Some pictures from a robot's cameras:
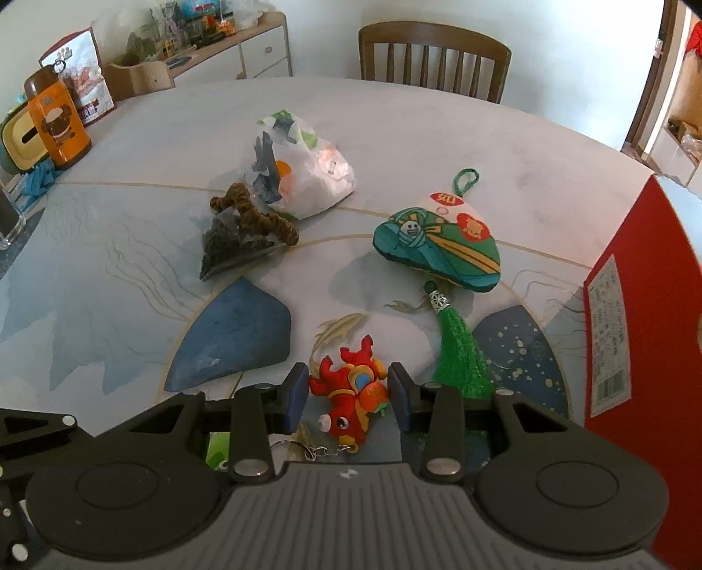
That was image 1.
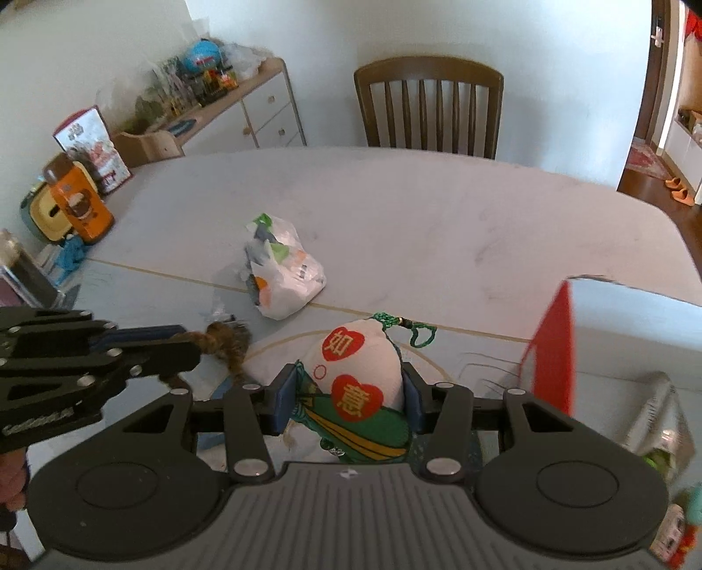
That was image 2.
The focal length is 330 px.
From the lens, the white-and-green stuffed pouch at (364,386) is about 12.0 centimeters away.
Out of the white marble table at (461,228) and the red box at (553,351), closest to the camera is the red box.
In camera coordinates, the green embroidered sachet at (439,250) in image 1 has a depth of 18.8 centimeters.
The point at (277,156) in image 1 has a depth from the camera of 22.3 centimeters.
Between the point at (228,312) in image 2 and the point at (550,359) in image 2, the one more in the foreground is the point at (550,359) in image 2.
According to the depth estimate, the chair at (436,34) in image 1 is 71.6 centimeters from the camera.
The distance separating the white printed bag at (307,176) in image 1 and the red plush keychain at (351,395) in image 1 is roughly 15.9 centimeters.
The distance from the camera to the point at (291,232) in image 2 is 36.2 centimeters.
